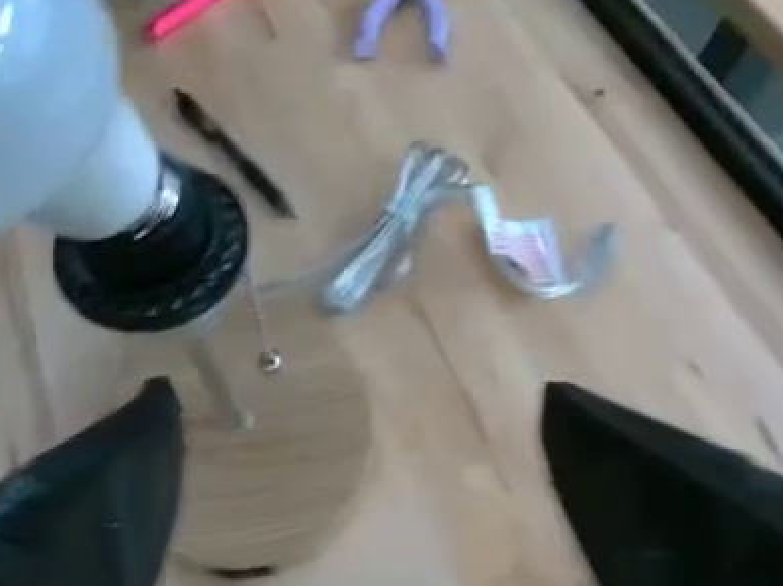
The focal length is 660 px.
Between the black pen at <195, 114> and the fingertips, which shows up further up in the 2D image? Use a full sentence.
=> In the 2D image, the black pen at <195, 114> appears further up.
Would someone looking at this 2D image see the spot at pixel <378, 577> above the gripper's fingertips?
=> No.
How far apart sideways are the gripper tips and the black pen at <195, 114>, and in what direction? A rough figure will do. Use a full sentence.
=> The horizontal offset in the image from the tool tip to the black pen at <195, 114> is 0.08 m to the left.
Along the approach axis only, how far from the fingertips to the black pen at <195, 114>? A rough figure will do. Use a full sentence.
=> Moving straight along its axis, the tool tip reaches the level of the black pen at <195, 114> after 0.34 m.
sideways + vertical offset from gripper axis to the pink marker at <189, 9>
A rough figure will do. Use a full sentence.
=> The lateral and vertical move bringing the gripper in line with the pink marker at <189, 9> is 0.09 m to the left and 0.08 m up.
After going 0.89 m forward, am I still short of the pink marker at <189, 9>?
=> no
